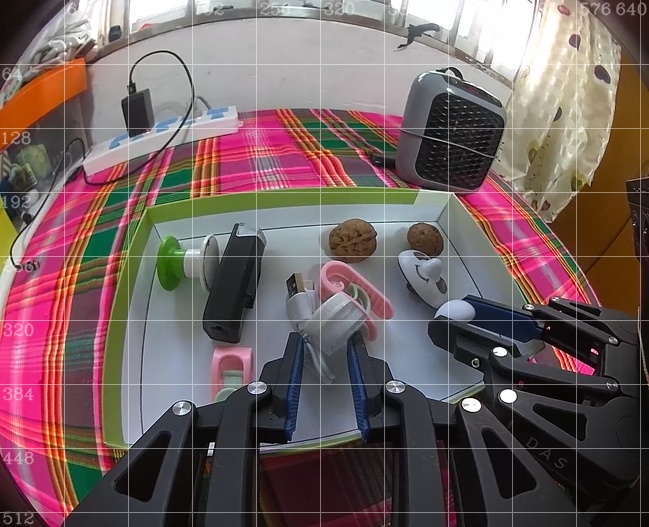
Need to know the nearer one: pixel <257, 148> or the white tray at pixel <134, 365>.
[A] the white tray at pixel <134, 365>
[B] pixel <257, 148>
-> A
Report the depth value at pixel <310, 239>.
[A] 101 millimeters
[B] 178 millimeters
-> B
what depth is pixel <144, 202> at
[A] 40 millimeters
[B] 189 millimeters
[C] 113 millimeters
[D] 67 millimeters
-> B
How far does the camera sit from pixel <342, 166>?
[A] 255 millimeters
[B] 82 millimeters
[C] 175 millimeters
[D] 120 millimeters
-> A
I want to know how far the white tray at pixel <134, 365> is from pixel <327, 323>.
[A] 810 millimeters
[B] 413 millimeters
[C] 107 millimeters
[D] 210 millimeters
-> C
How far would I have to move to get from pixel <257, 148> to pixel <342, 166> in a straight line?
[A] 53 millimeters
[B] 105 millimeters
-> B
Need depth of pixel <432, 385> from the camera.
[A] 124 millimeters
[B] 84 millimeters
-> A
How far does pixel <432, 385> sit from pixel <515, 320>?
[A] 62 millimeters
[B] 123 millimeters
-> A
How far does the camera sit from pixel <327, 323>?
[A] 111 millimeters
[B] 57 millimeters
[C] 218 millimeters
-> A
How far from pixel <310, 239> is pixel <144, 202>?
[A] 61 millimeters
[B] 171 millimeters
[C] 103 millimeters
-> B
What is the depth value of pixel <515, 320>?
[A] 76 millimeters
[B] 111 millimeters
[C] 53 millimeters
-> B
